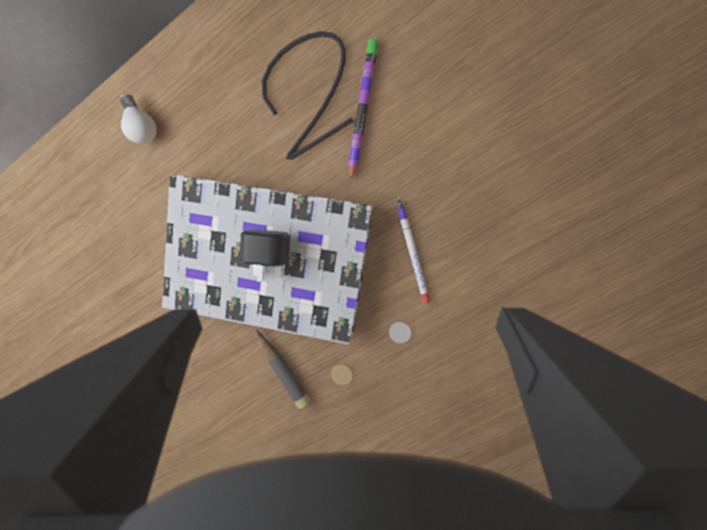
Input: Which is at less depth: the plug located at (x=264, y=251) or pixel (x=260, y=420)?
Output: plug located at (x=264, y=251)
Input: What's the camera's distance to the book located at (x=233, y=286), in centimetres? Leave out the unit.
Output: 38.1
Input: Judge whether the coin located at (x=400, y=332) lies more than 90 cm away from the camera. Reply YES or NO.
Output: NO
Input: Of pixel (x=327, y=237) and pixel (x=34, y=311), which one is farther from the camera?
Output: pixel (x=34, y=311)
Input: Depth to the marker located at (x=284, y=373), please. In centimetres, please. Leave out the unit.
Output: 40.7
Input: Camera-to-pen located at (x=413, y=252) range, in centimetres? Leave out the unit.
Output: 37.4
